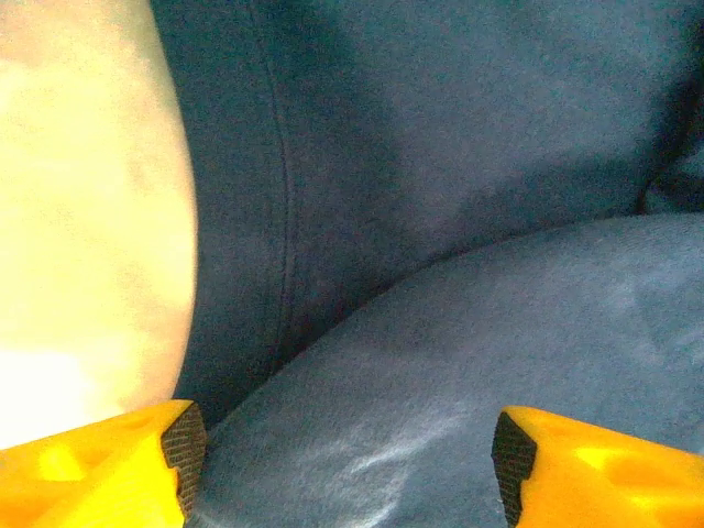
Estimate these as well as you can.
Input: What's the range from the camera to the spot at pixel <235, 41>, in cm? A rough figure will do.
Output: It's roughly 10 centimeters from the lens.
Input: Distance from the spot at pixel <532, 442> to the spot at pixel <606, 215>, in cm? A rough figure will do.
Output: About 10 centimeters.
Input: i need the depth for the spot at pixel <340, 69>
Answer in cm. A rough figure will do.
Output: 11 centimeters from the camera.
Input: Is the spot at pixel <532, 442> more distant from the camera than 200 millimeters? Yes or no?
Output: no
